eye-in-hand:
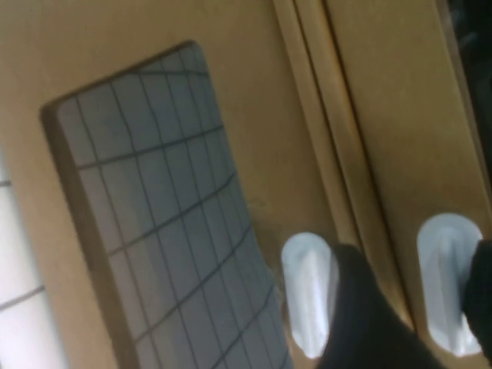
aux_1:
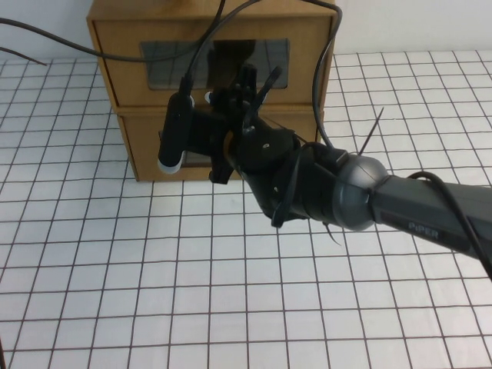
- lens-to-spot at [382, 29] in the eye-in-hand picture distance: 12.6 cm
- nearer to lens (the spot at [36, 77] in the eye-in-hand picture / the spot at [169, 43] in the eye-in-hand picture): the spot at [169, 43] in the eye-in-hand picture
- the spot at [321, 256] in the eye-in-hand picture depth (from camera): 14.3 cm
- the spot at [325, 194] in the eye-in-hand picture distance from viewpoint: 14.1 cm
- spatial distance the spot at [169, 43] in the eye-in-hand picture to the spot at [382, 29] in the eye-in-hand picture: 6.8 cm
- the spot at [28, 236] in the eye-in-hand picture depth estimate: 21.0 cm
